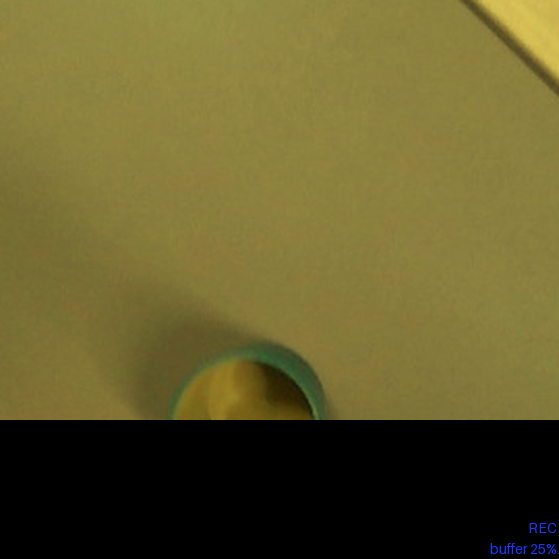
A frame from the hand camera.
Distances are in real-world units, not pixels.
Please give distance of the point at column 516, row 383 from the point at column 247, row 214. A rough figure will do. 8 inches
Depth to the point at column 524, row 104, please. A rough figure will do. 20 inches
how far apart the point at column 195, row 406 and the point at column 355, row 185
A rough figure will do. 7 inches
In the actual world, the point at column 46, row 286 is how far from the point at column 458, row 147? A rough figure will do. 11 inches
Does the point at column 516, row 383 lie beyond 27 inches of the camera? no
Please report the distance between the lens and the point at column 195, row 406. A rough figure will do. 19 inches
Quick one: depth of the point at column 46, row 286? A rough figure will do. 21 inches
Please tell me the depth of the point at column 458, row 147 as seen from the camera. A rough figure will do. 20 inches
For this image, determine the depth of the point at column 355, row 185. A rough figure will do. 20 inches
